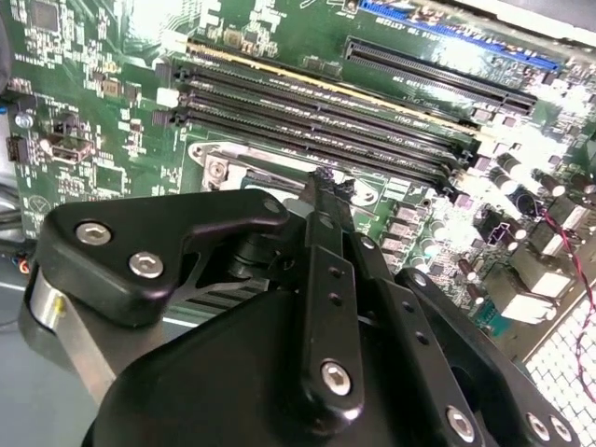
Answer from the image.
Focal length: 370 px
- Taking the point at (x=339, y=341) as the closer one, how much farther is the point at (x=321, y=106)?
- 103 mm
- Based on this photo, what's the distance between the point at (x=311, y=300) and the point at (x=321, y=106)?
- 120 mm
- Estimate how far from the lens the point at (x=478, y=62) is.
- 165 mm
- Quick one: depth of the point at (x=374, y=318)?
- 93 mm
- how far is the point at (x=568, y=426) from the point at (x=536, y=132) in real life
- 147 mm
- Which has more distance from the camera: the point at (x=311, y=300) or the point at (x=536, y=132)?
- The point at (x=536, y=132)
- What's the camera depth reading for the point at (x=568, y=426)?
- 82 mm
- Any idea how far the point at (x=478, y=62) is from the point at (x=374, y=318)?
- 135 mm
